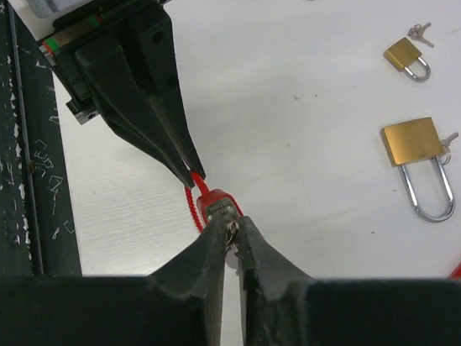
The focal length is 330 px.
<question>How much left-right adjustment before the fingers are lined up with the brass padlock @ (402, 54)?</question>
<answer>20.8 cm to the right.</answer>
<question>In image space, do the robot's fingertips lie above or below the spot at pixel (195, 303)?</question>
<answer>Above.</answer>
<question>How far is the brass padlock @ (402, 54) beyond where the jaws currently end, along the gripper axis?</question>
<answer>29.8 cm.</answer>
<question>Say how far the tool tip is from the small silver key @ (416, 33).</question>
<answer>42.0 cm.</answer>
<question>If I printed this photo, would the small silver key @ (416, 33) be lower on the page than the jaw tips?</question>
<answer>No.</answer>
